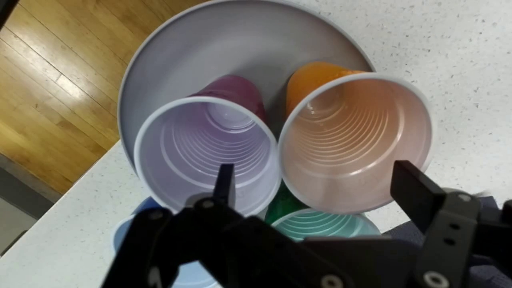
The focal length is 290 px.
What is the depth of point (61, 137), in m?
1.343
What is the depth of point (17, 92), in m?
1.241
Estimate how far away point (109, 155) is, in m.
0.330
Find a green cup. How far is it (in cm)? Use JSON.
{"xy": [301, 222], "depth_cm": 27.2}
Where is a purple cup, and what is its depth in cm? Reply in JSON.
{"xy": [207, 131], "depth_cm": 27.9}
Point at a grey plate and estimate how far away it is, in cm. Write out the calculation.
Position in the image: (251, 39)
Edge pixels: (119, 94), (357, 45)
Apparent size = √((357 − 119)² + (94 − 45)²) = 243 px
Real size ≈ 21.8 cm
Distance from the camera = focal length × real size ÷ apparent size = 290 × 21.8 ÷ 243 = 26.0 cm
